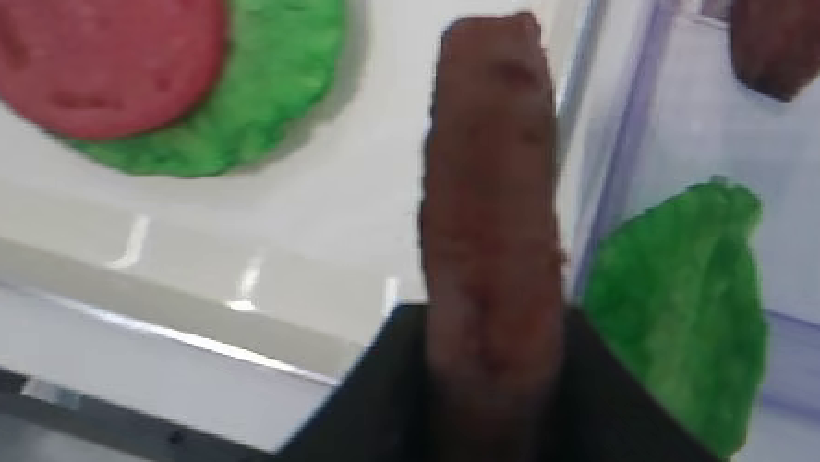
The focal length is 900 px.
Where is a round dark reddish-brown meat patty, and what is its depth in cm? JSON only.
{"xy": [486, 207], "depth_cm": 9.7}
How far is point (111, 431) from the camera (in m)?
0.64
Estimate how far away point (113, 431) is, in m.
0.64
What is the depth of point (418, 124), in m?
0.32
